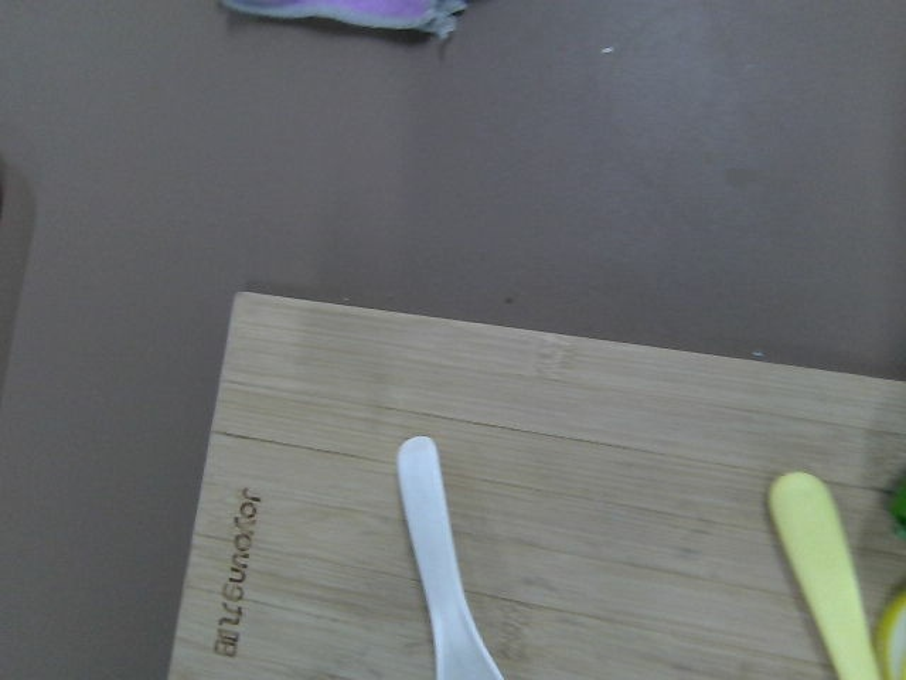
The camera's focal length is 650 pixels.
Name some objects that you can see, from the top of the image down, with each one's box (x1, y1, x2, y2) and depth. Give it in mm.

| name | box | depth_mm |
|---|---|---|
| wooden cutting board | [170, 295, 906, 680] | 261 |
| white plastic spoon | [398, 436, 503, 680] | 251 |
| yellow plastic spoon | [769, 472, 881, 680] | 242 |

